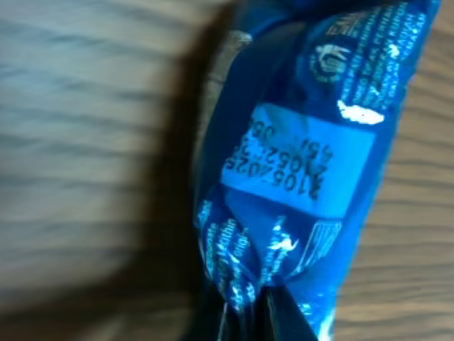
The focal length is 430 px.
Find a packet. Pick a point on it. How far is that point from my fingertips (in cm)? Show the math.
Where the fingertips would meet: at (245, 304), depth ~ 9.5 cm
Packet: at (313, 68), depth ~ 8.3 cm
Forward = object depth - fingertip depth = 8.3 - 9.5 = -1.2 cm
Right of the fingertips ~ 1.3 cm
Down from the fingertips ~ -5.0 cm
Straight-line distance = sqrt(forward**2 + right**2 + down**2) = sqrt((-1.2)**2 + 1.3**2 + (-5.0)**2) = 5.3 cm
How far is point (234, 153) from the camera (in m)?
0.09
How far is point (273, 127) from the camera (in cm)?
8.4
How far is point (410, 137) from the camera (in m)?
0.18
